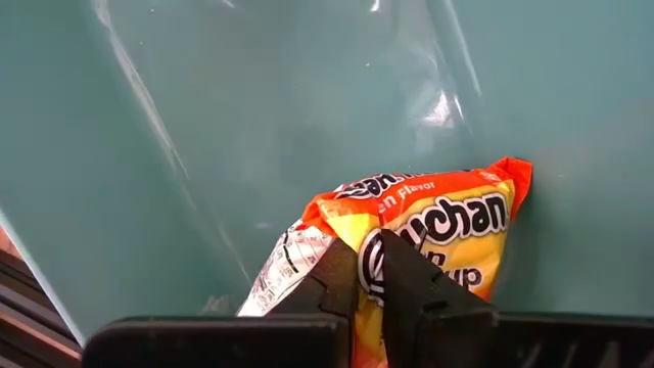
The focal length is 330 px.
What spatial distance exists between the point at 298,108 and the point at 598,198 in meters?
0.14

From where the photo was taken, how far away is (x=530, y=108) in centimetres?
14.1

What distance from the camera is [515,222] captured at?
0.508 ft

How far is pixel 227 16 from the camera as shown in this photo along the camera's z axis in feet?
0.49

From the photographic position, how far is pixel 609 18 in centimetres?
12.9

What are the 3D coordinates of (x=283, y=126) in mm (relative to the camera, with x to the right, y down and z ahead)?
(-22, -29, 159)

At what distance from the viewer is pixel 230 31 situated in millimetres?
151

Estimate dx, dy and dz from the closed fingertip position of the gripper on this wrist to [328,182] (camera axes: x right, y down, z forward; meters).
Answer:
(-0.011, -0.021, 0.053)

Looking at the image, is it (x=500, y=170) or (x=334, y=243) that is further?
(x=500, y=170)

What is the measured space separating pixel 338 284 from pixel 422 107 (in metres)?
0.10

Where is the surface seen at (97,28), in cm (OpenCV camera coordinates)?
(-11.2, -7.7, 15.8)

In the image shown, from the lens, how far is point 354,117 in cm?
15.3

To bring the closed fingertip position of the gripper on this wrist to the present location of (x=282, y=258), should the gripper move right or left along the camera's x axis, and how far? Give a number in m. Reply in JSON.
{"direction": "left", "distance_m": 0.024}

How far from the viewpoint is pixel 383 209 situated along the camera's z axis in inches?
3.80

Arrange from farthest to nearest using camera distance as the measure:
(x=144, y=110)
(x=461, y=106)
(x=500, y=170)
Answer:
(x=144, y=110), (x=461, y=106), (x=500, y=170)

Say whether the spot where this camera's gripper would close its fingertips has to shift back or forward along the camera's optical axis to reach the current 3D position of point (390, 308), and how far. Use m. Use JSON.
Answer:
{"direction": "back", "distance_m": 0.033}

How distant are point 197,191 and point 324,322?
0.512ft

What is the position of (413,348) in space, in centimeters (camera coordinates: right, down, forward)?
(1.6, 3.1, 6.3)

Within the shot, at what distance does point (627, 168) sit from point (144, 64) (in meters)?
0.23

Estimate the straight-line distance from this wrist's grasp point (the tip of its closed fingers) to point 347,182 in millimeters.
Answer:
56

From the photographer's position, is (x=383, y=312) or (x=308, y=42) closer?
(x=383, y=312)

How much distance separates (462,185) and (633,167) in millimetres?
93

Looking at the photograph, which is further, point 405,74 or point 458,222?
point 405,74

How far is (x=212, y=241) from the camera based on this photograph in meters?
0.18

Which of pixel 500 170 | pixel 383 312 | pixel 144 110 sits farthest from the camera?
pixel 144 110

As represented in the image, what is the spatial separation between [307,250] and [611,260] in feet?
0.49

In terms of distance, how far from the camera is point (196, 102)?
0.16 meters
